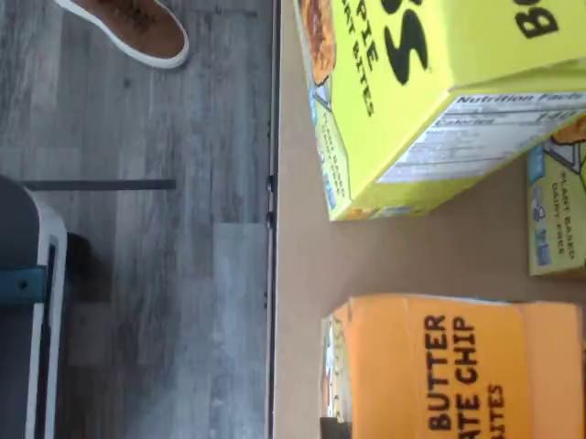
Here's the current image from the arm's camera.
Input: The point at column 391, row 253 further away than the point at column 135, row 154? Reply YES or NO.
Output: NO
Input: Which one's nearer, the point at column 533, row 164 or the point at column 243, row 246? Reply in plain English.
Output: It looks like the point at column 533, row 164 is nearer.
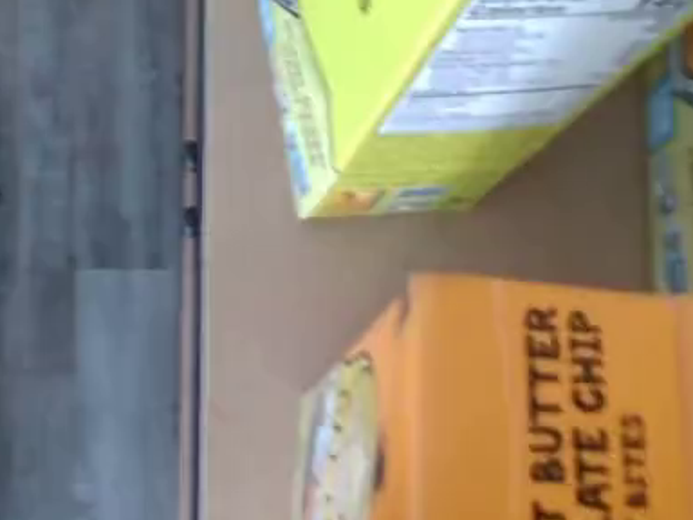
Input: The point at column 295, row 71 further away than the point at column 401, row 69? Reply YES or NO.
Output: YES
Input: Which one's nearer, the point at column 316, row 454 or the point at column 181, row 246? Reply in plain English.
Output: It looks like the point at column 316, row 454 is nearer.
